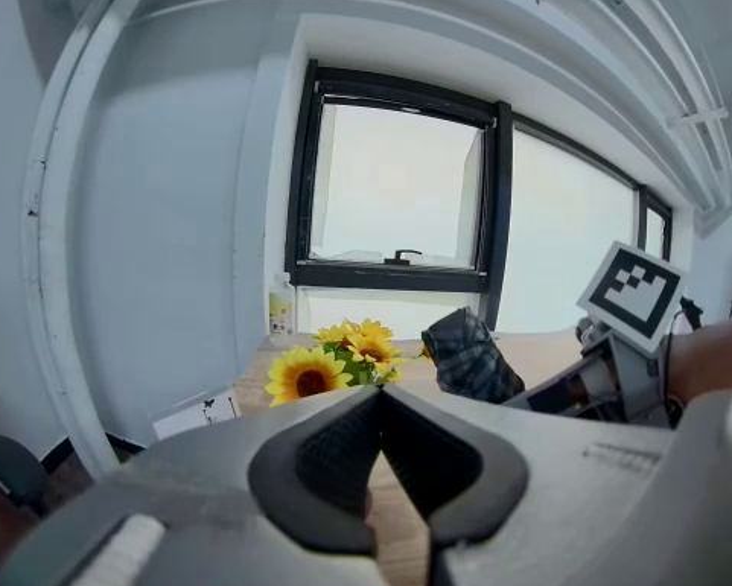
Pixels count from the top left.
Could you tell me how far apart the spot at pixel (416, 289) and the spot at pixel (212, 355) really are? 0.798 m
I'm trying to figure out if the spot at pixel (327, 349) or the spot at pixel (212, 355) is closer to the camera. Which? The spot at pixel (327, 349)
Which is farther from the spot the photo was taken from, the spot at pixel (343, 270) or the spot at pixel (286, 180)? The spot at pixel (343, 270)
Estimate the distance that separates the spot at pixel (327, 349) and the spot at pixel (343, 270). 0.633 m
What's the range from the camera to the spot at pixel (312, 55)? 0.630 m
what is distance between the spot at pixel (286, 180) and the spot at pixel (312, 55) 0.567 m
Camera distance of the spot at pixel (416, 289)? 0.974 m
